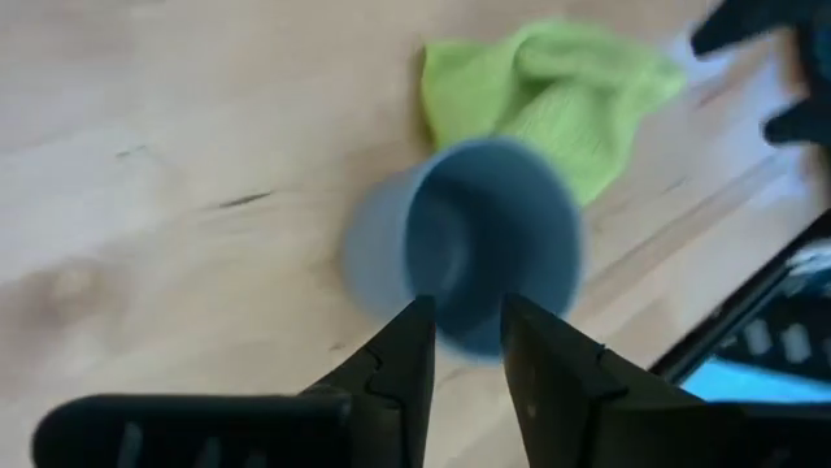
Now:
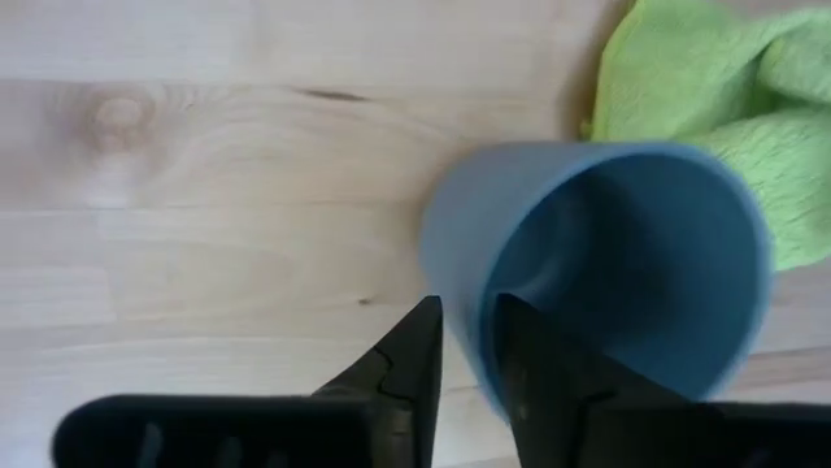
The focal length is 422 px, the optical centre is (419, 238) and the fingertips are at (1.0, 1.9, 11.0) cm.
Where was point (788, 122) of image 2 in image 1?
[554, 94]
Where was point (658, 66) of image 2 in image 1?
[460, 90]
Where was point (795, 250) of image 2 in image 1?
[593, 182]
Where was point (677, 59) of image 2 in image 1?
[469, 81]
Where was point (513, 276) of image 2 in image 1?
[431, 274]
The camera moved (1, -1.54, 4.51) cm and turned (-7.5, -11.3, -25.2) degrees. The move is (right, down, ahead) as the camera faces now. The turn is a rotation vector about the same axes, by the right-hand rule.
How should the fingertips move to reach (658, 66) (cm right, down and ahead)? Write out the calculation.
In image 1: (460, 90)
Lens distortion: small, but the shift is too small to rely on once the turn is undone
Depth ≈ 16.7 cm
Right of the camera ≈ 9.6 cm
Down from the camera ≈ -6.9 cm
Offset = (right, down, depth) - fingertips = (9.6, -6.9, 16.7) - (1.0, 1.9, 11.0) = (8.6, -8.8, 5.7) cm
Would the fingertips close on that exact spot? no
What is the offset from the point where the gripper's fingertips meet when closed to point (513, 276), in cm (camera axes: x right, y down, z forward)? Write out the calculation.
In image 1: (431, 274)
Lens distortion: small
Without the rotation = (431, 274) rotated by (7.5, 11.3, 25.2) degrees = (508, 240)
Parallax in y = 240 - 276 = -36 px
Pixels from centre = 240 - 238 = 2 px
Depth = (focal length × move down - pixels from centre × move ahead) / parallax = (422 × (-1.54) - 2 × 4.51) / (-36) = (-649.88 - 9.02) / (-36) = -658.9 / (-36) = 18.3 cm
Right of the camera = (x - centre x) × depth / focal length = (513 - 419) × 18.3 / 422 = 4.1 cm
Down from the camera = (y - centre y) × depth / focal length = (276 - 238) × 18.3 / 422 = 1.6 cm
Offset = (right, down, depth) - fingertips = (4.1, 1.6, 18.3) - (1.0, 1.9, 11.0) = (3.1, -0.3, 7.3) cm
Would the fingertips close on that exact spot? no
